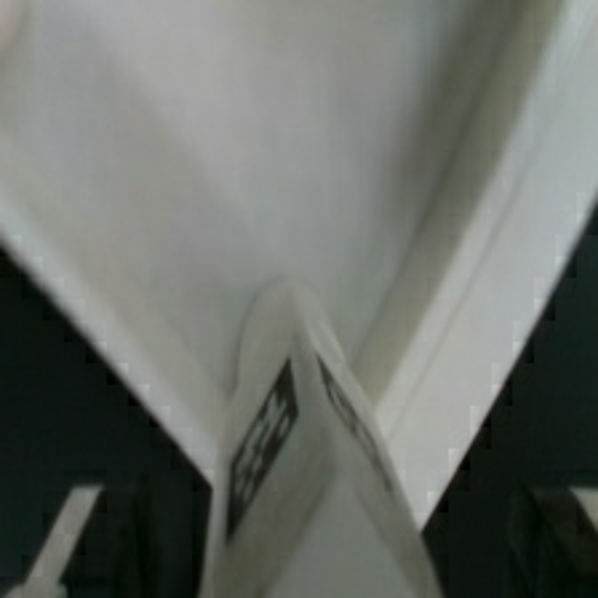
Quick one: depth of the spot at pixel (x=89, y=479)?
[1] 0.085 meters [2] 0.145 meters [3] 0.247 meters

2

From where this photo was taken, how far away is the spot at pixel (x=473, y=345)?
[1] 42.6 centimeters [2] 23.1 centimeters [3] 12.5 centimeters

3

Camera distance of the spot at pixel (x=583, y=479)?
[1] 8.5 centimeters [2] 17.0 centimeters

2

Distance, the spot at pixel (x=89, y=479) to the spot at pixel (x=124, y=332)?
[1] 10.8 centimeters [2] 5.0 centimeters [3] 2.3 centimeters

2

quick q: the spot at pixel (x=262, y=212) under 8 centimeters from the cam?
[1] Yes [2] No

2

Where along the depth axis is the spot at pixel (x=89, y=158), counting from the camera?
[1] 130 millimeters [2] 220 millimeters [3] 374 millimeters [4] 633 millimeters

1

